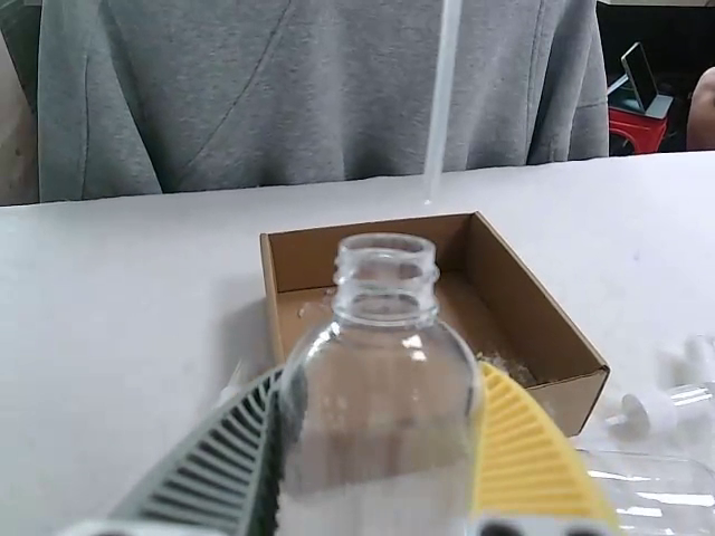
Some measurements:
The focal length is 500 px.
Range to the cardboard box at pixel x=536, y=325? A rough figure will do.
31cm
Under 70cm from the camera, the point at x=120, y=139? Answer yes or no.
yes
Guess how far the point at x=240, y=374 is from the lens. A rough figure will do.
32cm
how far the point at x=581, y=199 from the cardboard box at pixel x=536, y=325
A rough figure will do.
24cm
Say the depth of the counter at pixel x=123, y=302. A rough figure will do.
38cm
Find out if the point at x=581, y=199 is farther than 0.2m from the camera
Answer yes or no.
yes
